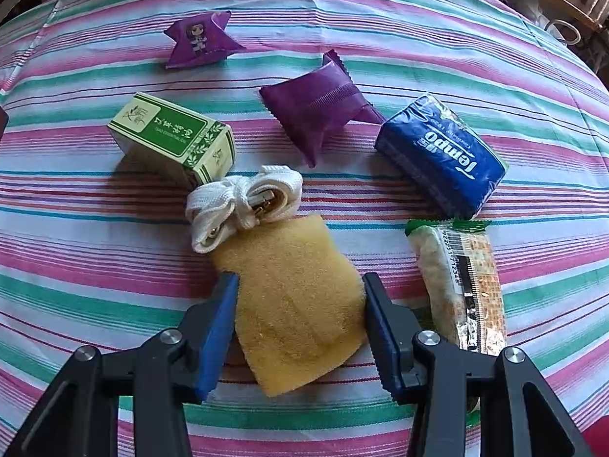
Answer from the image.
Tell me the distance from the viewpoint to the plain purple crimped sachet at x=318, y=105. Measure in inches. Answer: 6.1
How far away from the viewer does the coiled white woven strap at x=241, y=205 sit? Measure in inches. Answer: 4.6
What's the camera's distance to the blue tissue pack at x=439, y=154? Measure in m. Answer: 0.150
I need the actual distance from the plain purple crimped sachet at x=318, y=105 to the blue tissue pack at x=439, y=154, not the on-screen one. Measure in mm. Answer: 71
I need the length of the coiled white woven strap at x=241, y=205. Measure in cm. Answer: 5.1
